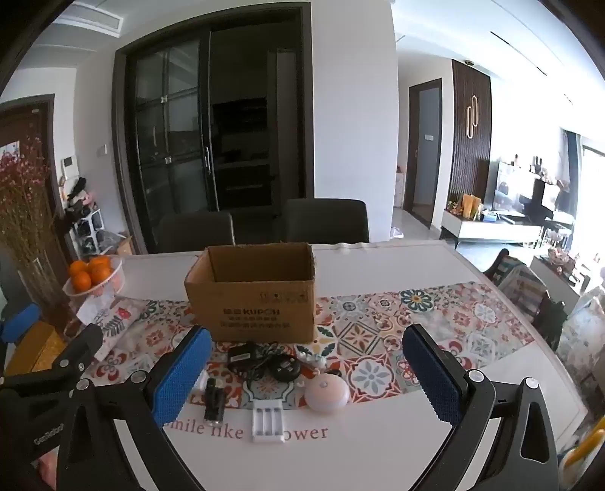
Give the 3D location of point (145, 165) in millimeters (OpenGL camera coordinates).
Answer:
(-1283, 754, -1429)

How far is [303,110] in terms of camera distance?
1.300m

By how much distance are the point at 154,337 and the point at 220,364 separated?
0.633ft

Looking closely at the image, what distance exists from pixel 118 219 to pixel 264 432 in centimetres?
205.0

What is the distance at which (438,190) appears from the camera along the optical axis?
2565mm

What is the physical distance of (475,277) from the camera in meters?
0.615

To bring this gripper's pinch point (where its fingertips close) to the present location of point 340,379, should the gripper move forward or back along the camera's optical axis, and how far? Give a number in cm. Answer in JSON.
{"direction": "forward", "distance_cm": 20.9}

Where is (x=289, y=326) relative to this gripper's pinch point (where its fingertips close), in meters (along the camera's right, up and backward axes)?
(-0.031, -0.084, -0.283)

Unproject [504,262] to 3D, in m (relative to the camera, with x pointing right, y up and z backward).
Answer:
(0.712, -0.008, -0.612)

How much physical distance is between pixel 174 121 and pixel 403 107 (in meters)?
3.320

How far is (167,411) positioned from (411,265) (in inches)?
29.11

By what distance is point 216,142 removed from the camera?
8.038ft

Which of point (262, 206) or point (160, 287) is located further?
point (262, 206)

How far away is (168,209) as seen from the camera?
1.638m

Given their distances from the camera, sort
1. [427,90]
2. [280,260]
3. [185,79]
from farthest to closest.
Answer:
1. [427,90]
2. [185,79]
3. [280,260]

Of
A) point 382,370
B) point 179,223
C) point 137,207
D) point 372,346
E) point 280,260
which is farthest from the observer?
point 137,207

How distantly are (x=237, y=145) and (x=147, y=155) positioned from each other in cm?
132.9

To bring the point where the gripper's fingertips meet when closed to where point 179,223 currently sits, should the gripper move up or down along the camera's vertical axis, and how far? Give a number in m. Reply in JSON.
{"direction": "up", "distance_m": 0.185}

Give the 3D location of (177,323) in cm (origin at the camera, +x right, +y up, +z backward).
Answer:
(-30.4, -15.2, -48.1)

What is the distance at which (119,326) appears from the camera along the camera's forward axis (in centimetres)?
40.8

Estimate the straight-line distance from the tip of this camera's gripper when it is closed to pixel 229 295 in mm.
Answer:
275

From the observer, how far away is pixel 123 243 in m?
1.486

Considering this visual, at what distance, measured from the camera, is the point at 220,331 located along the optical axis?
416 mm

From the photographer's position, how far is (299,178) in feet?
5.489

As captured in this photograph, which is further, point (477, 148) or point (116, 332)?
point (477, 148)

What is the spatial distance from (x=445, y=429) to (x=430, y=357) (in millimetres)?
338

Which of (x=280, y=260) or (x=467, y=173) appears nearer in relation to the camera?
(x=280, y=260)
